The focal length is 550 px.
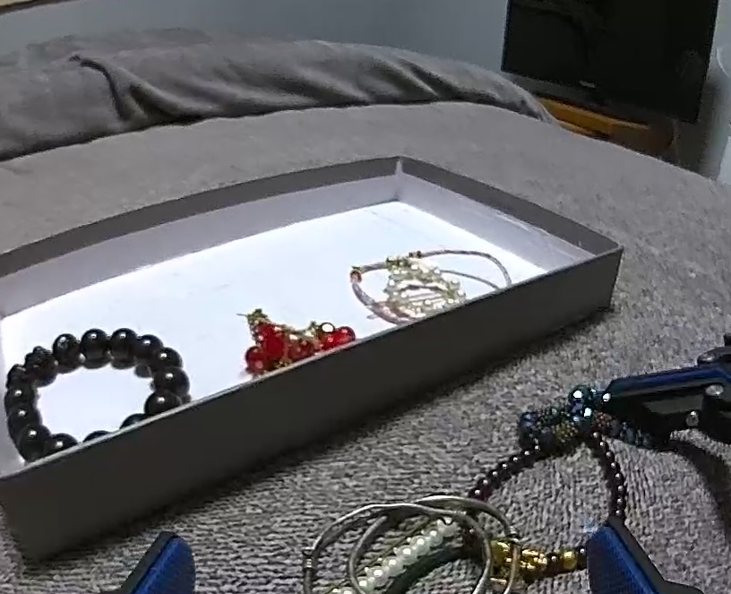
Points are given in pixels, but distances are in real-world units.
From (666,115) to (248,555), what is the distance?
1539 mm

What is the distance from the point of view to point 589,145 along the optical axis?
0.723m

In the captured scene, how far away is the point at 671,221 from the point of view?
431 mm

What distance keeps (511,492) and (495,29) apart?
7.046ft

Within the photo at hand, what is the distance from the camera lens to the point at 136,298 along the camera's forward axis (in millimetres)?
279

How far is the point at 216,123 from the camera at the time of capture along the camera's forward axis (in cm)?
70.8

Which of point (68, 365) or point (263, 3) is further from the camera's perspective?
point (263, 3)

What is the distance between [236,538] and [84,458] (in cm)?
4.9

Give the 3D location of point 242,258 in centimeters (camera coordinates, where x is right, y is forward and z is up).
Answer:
(-7.2, 32.0, 2.4)

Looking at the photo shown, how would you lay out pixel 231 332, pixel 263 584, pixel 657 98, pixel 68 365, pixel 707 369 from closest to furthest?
pixel 263 584 < pixel 707 369 < pixel 68 365 < pixel 231 332 < pixel 657 98

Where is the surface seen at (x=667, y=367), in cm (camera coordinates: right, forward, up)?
(14.3, 23.3, -2.9)

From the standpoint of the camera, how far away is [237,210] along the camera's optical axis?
339mm

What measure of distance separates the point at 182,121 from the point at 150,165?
23.2 centimetres

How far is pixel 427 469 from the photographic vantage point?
17.3cm

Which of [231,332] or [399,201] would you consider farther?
[399,201]

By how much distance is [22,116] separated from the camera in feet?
2.027

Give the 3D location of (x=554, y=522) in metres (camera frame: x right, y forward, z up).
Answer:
(0.058, 0.152, -0.068)

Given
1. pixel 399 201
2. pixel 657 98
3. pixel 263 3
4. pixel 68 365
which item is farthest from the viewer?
pixel 263 3

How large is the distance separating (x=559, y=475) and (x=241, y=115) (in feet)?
2.355

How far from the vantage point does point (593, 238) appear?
0.287m

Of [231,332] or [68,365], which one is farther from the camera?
[231,332]

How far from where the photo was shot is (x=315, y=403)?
17.4cm

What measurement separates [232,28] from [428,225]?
2.262 m
